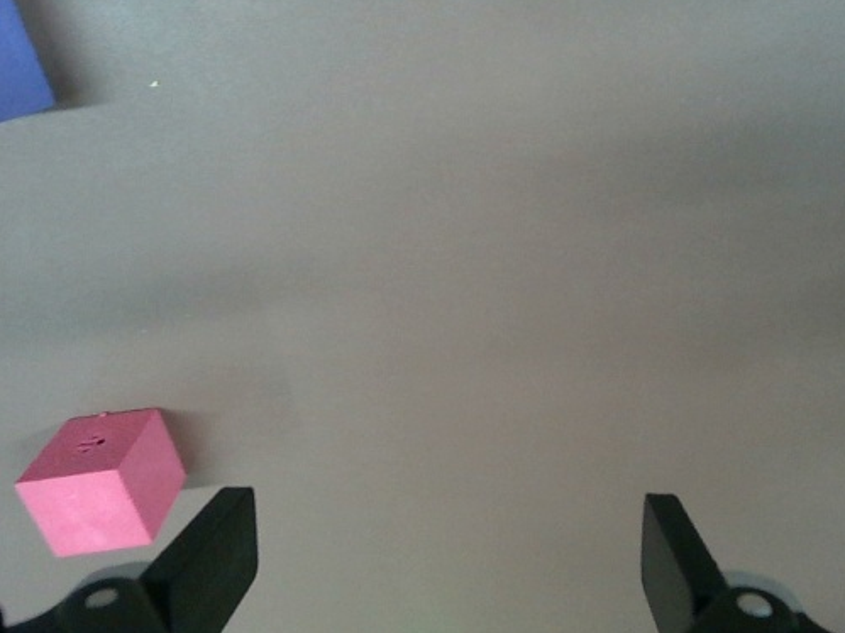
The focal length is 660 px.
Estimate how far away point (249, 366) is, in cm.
41.6
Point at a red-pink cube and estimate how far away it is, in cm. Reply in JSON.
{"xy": [99, 481], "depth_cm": 37.5}
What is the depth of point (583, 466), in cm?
46.7
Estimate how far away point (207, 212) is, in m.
0.372
